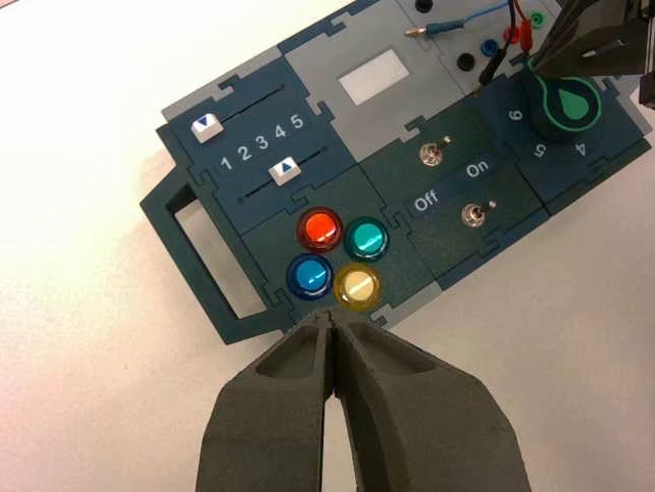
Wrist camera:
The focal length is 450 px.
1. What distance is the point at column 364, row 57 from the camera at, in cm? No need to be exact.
~34 centimeters
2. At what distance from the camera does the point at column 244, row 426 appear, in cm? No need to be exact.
~7 centimeters
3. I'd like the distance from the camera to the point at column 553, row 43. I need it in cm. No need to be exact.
~29 centimeters
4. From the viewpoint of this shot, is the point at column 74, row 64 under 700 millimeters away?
yes
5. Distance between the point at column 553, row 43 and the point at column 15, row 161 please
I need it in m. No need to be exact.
~0.43 meters
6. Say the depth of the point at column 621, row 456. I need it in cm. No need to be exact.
~40 centimeters
